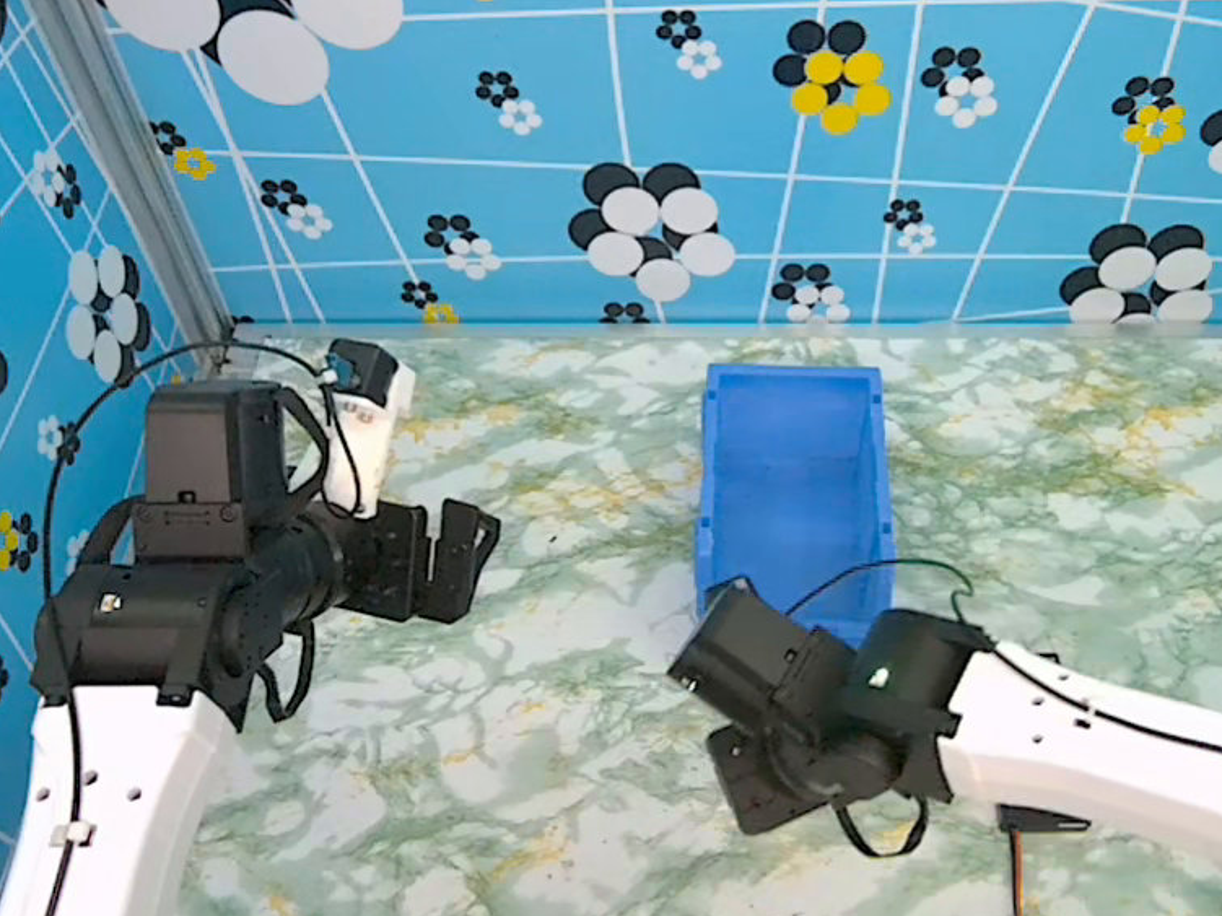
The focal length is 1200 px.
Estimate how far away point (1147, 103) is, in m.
1.07
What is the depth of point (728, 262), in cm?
121.7
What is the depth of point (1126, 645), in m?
0.99
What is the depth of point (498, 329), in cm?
122.8
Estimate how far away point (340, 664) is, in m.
0.99
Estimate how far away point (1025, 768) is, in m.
0.53
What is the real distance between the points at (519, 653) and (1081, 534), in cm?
50.4
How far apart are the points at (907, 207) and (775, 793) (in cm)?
64.0
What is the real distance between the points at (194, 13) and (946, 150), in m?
0.66
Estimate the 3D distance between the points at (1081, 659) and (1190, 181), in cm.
46.6
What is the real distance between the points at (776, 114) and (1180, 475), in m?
0.50
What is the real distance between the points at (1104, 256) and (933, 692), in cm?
77.0
